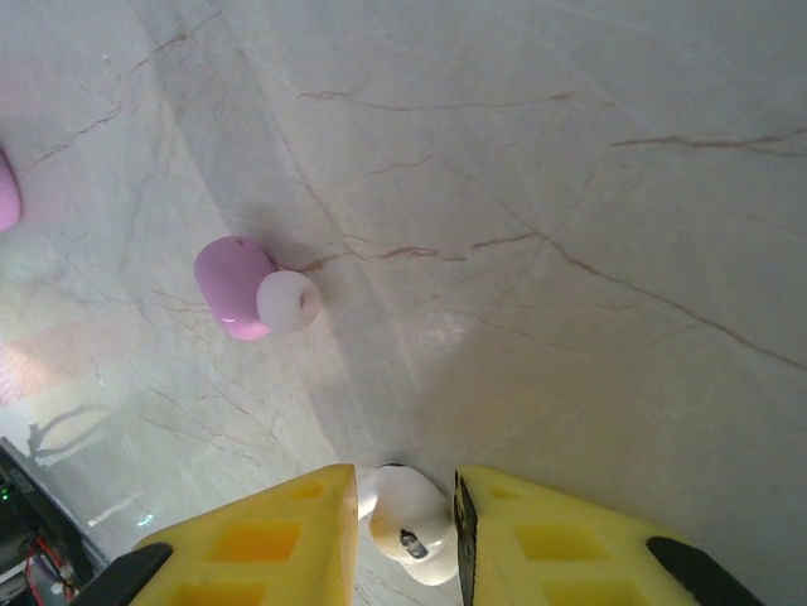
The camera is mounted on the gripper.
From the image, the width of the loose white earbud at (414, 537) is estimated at 1.5 centimetres.
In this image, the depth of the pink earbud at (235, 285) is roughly 9.6 centimetres.
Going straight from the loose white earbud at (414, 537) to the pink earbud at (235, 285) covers 5.8 centimetres.
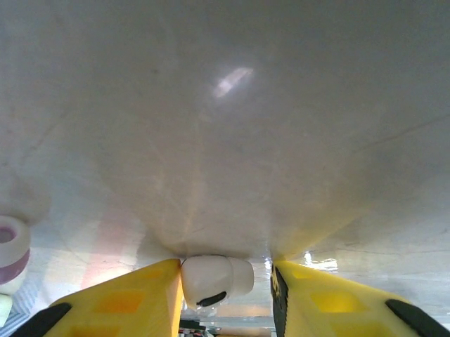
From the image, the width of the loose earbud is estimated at 1.3 centimetres.
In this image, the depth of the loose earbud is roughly 8.0 centimetres.
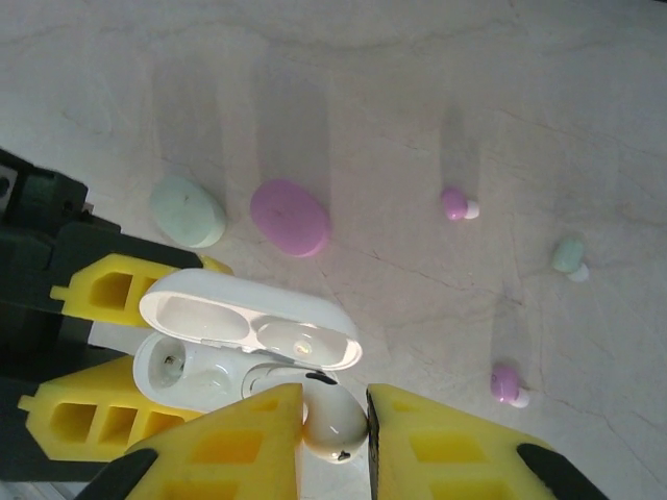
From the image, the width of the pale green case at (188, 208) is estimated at 6.1 centimetres.
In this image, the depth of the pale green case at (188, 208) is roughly 29.3 centimetres.
